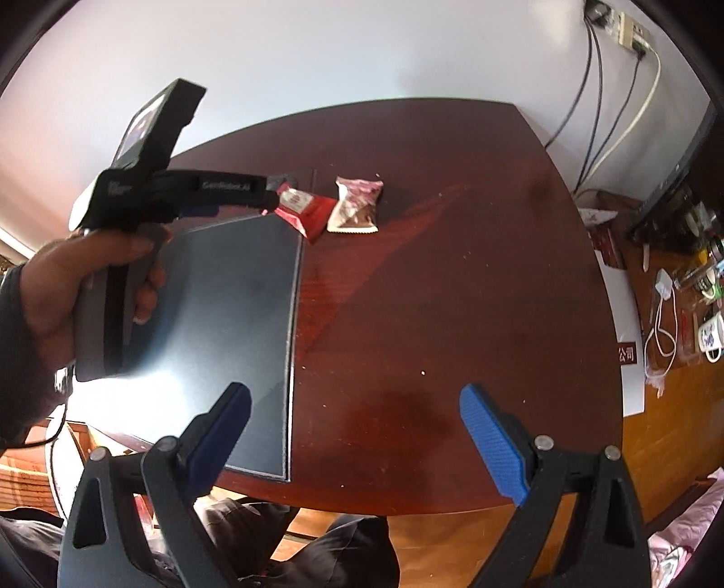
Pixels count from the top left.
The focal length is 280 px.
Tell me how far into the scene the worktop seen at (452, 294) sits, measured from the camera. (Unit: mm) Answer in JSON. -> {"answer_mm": 254}
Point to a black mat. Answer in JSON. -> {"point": [235, 308]}
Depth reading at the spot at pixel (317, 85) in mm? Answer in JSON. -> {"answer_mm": 371}
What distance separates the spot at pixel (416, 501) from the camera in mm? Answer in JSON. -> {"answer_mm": 195}
